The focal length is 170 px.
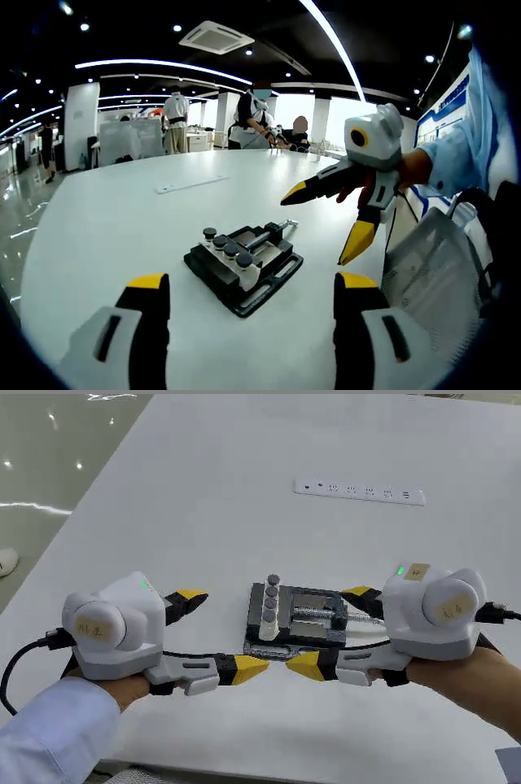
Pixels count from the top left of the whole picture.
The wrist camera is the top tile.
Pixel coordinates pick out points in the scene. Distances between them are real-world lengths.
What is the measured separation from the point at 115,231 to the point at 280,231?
34.5 centimetres

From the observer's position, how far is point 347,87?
3.490 meters

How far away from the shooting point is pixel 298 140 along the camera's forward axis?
6.841ft

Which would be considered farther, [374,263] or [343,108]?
[343,108]

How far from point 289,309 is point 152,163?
0.922 m

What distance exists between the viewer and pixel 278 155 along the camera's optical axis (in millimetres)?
1374

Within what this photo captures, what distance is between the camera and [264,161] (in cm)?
105.4

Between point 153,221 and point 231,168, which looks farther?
point 231,168

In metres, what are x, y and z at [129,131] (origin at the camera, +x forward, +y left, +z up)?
(0.877, 0.895, 0.464)

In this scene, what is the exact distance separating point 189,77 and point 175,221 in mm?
5461

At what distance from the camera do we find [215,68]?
3.556 m

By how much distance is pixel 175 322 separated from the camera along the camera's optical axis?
148 mm

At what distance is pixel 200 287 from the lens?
0.205 meters

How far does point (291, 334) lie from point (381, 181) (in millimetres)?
214

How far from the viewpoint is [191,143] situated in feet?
10.986

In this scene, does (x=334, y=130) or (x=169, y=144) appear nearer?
(x=169, y=144)

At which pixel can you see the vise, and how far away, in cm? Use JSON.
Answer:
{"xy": [273, 279], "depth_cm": 22.7}

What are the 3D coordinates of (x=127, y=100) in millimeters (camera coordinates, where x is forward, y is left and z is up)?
(4338, 5017, 3761)
